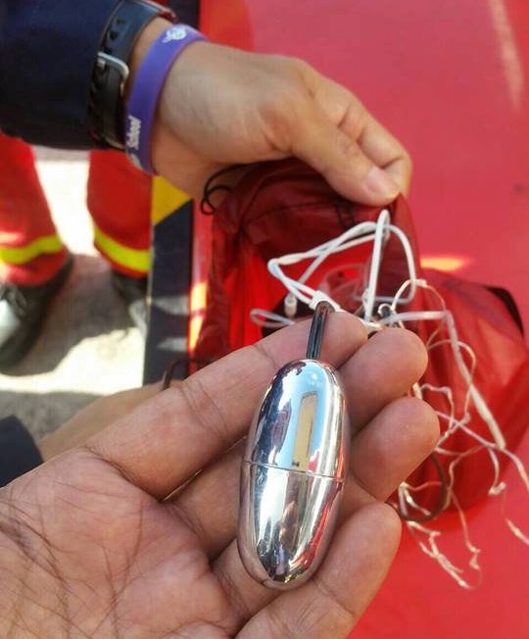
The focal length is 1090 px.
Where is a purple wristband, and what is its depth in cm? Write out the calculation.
Pixel: (153, 91)
Opposite edges: (129, 158), (176, 24)
Size in the image = √((176 − 129)² + (158 − 24)²) = 142 px
Actual size ≈ 6.2 cm
Depth = focal length × actual size ÷ size in the image = 1090 × 6.2 ÷ 142 = 47.6 cm
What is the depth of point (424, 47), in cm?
56.8
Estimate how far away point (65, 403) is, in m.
0.64
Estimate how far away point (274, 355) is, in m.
0.40
